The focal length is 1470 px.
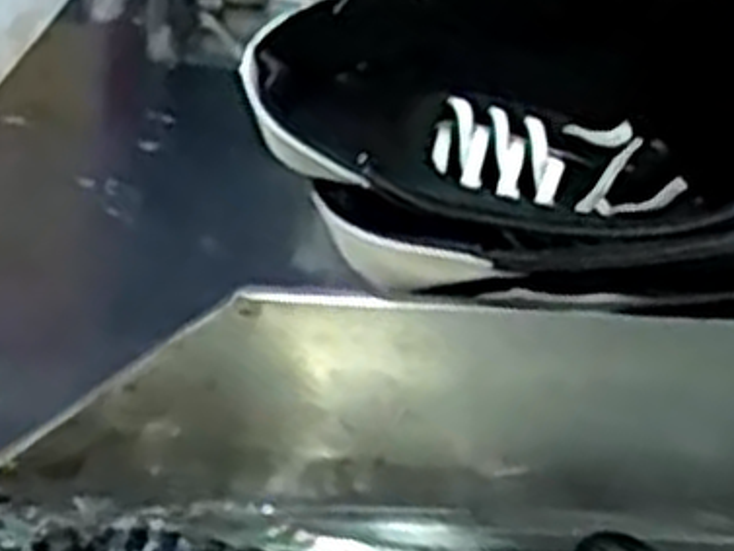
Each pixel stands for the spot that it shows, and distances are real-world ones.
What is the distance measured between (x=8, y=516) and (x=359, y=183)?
7.30 inches

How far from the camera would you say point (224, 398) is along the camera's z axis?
55.4cm

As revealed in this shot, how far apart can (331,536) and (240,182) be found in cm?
49.0

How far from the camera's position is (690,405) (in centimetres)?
57.2

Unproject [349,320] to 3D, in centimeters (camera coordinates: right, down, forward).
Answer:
(-0.6, 1.6, 53.0)

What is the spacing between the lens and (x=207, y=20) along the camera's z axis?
1.796 metres

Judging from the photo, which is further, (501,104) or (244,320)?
(501,104)

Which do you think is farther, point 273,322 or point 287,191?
point 287,191

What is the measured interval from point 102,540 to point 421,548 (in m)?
0.121

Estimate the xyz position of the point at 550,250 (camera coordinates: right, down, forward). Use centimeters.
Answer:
(6.4, -0.9, 51.3)

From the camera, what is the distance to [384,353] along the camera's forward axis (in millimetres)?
536

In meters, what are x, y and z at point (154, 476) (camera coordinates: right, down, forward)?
(-0.081, 0.076, 0.562)

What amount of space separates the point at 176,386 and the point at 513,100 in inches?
7.30

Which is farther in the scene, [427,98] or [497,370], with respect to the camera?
[427,98]

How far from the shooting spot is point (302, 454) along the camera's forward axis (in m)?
0.564

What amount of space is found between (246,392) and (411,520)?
0.277ft

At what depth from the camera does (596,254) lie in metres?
0.515

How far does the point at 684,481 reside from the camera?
1.929 ft

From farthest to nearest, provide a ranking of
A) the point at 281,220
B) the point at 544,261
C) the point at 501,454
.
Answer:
1. the point at 281,220
2. the point at 501,454
3. the point at 544,261

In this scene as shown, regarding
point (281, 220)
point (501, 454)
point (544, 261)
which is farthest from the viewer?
point (281, 220)

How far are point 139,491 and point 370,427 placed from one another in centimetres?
9.2

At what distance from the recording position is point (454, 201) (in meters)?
0.539

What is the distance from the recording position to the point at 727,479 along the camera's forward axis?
589mm
